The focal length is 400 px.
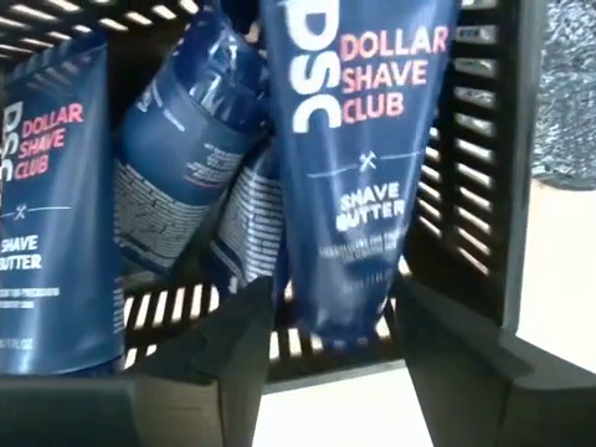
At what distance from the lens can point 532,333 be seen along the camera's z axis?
0.616 feet

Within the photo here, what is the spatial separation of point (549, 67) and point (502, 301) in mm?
77

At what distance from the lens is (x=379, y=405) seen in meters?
0.205

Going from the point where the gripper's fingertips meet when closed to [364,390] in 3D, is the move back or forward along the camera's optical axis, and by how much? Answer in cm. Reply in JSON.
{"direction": "forward", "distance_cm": 9.0}

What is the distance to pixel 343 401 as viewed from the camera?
0.202 meters

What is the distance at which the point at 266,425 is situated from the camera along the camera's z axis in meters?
0.206

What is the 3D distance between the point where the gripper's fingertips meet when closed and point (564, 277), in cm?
12.4

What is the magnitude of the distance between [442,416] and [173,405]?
58 millimetres

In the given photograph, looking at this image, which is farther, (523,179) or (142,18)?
(142,18)

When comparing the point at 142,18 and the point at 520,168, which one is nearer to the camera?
the point at 520,168

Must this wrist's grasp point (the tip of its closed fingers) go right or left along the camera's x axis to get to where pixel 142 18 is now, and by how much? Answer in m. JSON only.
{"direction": "left", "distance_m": 0.056}

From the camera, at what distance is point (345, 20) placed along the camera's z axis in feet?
0.228

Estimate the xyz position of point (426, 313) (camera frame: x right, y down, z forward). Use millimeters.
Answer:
(27, 19, 84)

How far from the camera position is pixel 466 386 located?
70mm

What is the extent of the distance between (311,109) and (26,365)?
9.6 cm

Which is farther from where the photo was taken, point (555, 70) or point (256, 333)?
point (555, 70)

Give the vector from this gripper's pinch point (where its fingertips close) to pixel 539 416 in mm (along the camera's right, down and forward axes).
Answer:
(21, 6, -57)

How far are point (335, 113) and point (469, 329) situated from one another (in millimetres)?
47

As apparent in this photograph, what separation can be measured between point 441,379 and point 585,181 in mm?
116

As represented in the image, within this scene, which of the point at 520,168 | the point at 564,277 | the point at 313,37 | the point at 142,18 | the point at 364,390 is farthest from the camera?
the point at 364,390

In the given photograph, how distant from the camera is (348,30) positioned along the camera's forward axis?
0.070m

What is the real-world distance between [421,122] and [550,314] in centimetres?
15.3

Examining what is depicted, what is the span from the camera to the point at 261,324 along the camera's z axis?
8.4 centimetres

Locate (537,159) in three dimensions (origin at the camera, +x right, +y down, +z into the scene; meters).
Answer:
(0.085, -0.023, 0.142)

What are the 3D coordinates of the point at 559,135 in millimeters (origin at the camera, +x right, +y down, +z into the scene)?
(90, -30, 138)

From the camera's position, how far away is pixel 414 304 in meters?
0.091

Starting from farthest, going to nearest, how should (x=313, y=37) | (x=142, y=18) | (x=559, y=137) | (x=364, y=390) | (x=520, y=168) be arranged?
(x=364, y=390) > (x=559, y=137) > (x=142, y=18) > (x=520, y=168) > (x=313, y=37)
